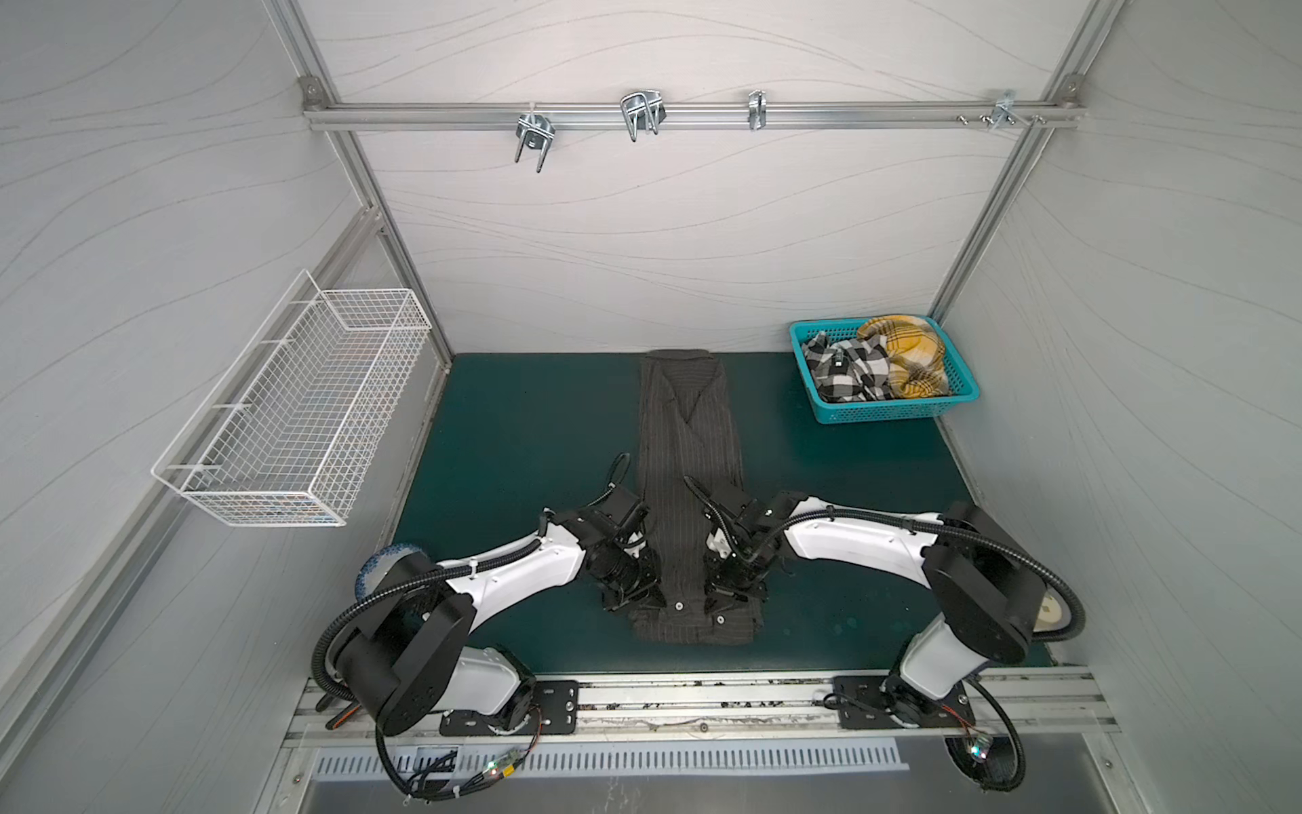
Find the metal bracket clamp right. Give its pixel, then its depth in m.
(1005, 109), 0.786 m
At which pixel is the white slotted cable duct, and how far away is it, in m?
(471, 762), 0.707 m
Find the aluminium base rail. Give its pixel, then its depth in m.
(650, 708), 0.763 m
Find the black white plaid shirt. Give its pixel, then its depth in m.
(843, 371), 1.082 m
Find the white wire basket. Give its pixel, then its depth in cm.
(297, 431), 69.9 cm
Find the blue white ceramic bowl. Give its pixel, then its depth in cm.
(384, 556), 86.2 cm
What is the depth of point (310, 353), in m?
0.756
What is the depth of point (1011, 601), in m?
0.465
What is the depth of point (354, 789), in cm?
69.2
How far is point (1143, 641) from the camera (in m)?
0.695
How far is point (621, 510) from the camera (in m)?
0.708
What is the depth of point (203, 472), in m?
0.572
